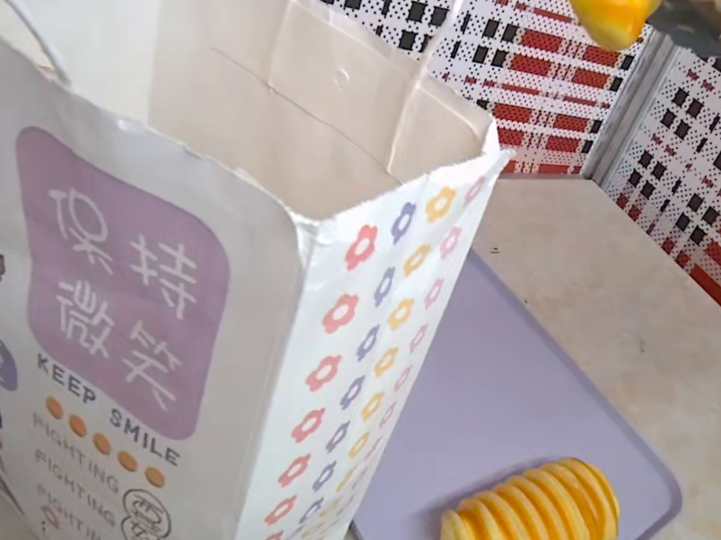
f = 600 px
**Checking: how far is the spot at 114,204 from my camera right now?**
The depth of the spot at 114,204 is 7.4 inches.

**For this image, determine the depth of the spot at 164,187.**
Looking through the camera, the spot at 164,187 is about 6.9 inches away.

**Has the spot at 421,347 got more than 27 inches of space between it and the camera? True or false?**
false

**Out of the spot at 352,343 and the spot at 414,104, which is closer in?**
Between the spot at 414,104 and the spot at 352,343, the nearer to the camera turns out to be the spot at 352,343.

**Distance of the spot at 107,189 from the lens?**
The estimated depth of the spot at 107,189 from the camera is 7.3 inches.

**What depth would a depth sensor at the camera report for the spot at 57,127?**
Along the camera's viewing axis, the spot at 57,127 is 7.2 inches out.

